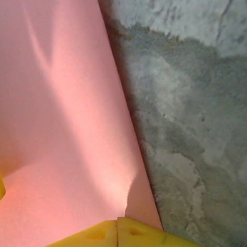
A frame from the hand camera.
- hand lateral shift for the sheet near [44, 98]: 2.6 cm left
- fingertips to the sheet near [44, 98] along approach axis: 2.2 cm
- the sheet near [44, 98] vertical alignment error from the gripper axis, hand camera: 4.0 cm up
